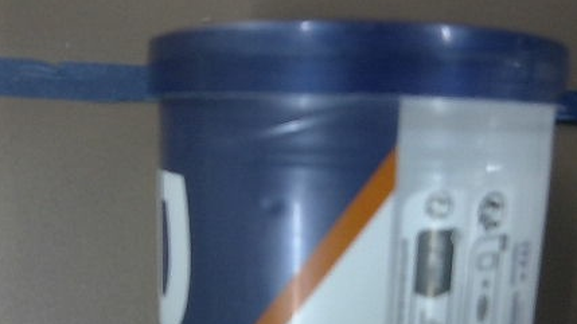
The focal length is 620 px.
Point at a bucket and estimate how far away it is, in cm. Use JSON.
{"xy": [355, 166], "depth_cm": 8.9}
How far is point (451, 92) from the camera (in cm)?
8.8
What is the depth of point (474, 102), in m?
0.089
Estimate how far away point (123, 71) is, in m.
0.158
